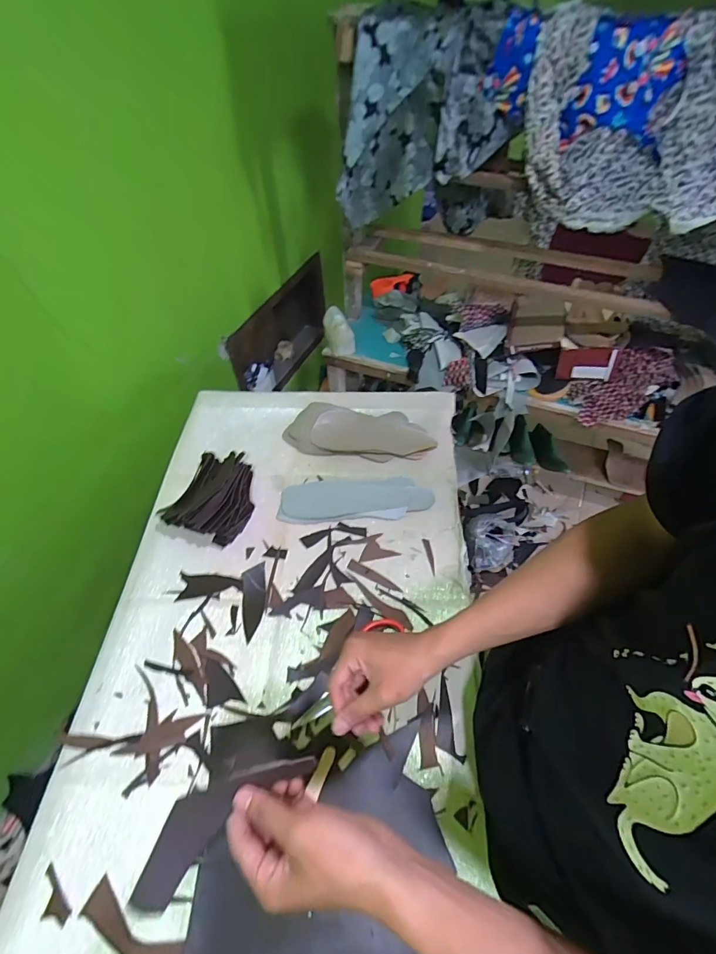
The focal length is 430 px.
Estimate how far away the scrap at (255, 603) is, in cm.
73.5
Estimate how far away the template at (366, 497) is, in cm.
86.0
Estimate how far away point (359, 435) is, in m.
0.939
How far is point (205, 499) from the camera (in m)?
0.774
